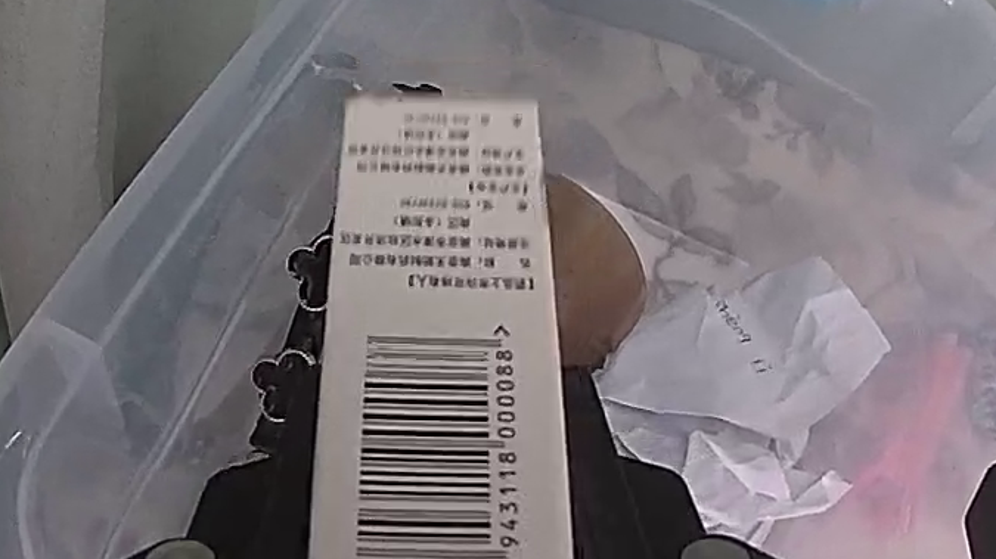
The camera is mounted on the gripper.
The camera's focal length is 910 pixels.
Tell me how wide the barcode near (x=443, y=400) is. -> Maybe 0.5 in.
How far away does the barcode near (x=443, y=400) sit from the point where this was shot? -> Approximately 3.3 in.
